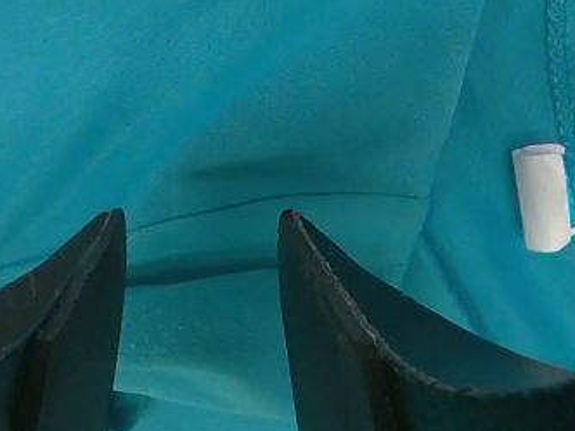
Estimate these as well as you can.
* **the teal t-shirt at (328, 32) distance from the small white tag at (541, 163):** 6 centimeters.
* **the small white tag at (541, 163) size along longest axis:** 3 centimeters.
